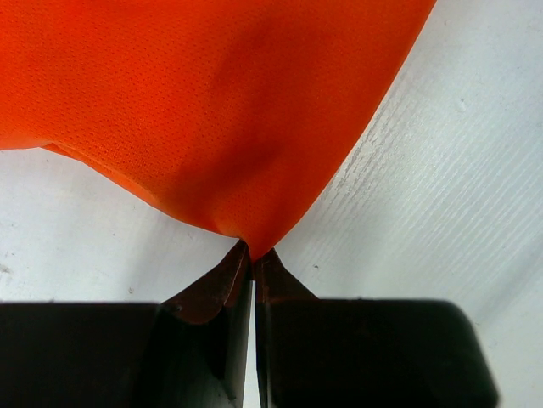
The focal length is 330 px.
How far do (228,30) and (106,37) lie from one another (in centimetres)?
4.6

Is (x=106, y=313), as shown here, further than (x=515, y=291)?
No

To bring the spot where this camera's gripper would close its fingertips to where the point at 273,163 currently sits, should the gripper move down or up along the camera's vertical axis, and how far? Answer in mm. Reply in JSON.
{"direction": "up", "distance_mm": 36}

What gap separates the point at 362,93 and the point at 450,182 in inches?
2.21

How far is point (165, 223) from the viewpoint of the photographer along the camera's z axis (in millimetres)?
152

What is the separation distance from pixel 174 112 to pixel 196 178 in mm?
28

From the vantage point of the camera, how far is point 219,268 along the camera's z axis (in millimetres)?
107

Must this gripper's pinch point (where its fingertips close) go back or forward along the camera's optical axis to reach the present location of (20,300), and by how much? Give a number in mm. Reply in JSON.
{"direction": "forward", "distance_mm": 19}

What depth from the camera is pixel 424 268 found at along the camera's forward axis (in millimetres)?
160

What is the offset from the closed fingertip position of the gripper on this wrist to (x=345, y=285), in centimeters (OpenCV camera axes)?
(4.4, 2.1, 1.5)

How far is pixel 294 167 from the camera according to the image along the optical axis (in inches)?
5.42

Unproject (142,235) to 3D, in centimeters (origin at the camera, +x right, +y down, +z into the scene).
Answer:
(-5.8, 1.2, 15.4)

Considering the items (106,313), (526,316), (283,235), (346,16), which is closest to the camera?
(106,313)

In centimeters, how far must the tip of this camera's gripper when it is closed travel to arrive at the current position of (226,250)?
1.6

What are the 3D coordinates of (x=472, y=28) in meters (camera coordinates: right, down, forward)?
(0.076, -0.067, 0.121)

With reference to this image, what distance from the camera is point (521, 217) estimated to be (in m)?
0.150

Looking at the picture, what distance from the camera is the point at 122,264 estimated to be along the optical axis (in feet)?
0.526

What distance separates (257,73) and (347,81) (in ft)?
0.113

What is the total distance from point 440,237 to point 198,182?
0.113m

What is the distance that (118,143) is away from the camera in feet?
0.439

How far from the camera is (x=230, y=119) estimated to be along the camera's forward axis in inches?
5.14

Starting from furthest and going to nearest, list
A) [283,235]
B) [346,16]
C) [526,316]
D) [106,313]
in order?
[526,316], [283,235], [346,16], [106,313]

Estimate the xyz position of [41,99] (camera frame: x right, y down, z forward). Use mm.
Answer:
(-89, -43, 129)

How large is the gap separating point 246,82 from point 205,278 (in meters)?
0.075

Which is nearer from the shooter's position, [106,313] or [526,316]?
[106,313]

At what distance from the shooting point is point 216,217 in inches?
5.68
